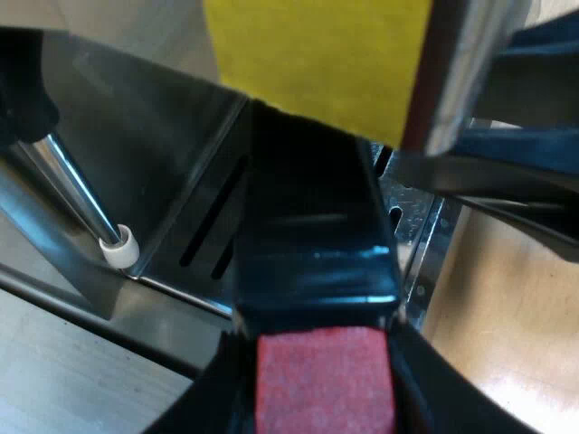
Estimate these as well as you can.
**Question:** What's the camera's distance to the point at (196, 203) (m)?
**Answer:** 0.257

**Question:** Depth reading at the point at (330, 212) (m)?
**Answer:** 0.086

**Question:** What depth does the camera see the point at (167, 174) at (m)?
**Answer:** 0.243

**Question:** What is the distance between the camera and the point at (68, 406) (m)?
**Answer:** 0.221

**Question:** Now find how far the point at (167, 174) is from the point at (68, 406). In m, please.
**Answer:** 0.104

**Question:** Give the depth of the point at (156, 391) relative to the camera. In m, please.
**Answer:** 0.224

